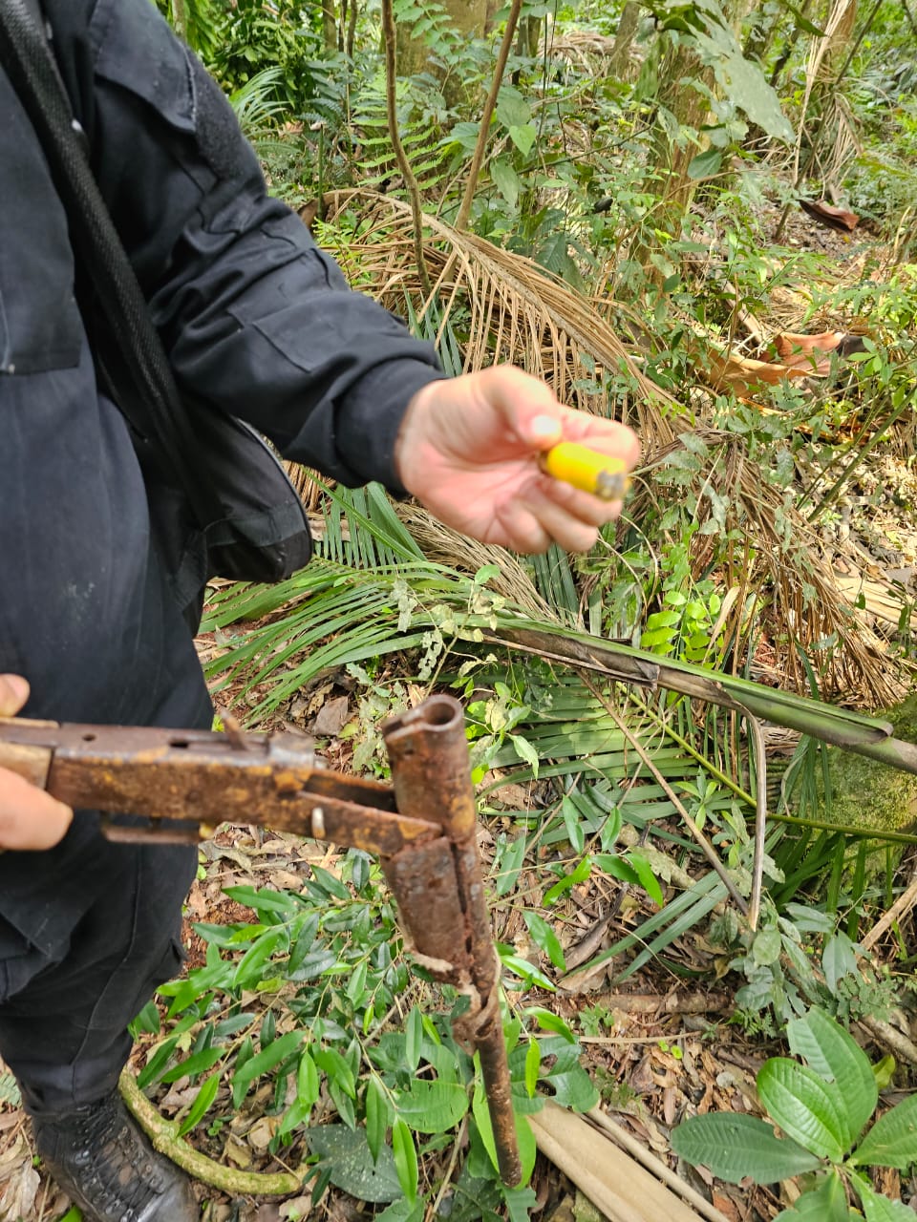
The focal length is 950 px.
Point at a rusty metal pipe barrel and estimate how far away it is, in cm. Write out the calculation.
Position in the image: (453, 890)
Edge pixels: (415, 710), (507, 1183)
Apparent size = sqrt((507 - 415)^2 + (1183 - 710)^2) = 482 px
Physical size: about 30.0 cm
Depth = focal length * physical size / apparent size = 950 * 30.0 / 482 = 59.1 cm
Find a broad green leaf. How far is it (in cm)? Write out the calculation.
Position in the image: (740, 1148)
Edge pixels: (671, 1134), (820, 1166)
Apparent size = sqrt((820 - 671)^2 + (1166 - 1134)^2) = 152 px
Physical size: about 15.3 cm
Depth = focal length * physical size / apparent size = 950 * 15.3 / 152 = 95.6 cm
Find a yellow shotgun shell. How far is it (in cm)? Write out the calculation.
Position in the image: (587, 470)
Edge pixels: (543, 453), (629, 487)
Apparent size = sqrt((629 - 543)^2 + (487 - 453)^2) = 92 px
Physical size: about 5.8 cm
Depth = focal length * physical size / apparent size = 950 * 5.8 / 92 = 59.9 cm
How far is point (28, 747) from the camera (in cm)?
54.3
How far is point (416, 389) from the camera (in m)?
0.685
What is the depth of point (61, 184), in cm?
65.0
